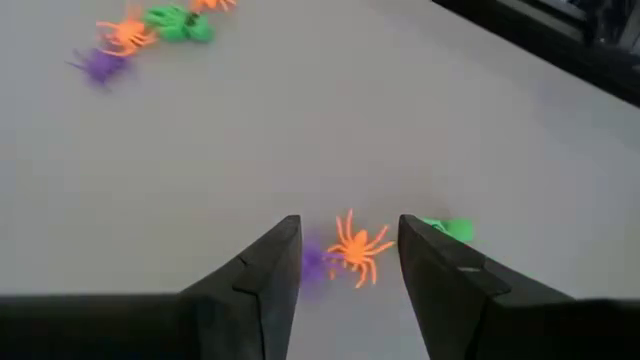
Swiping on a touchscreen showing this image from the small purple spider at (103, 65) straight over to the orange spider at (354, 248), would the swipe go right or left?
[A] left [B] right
[B] right
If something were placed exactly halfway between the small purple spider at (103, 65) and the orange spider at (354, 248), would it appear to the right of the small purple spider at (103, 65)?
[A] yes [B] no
[A] yes
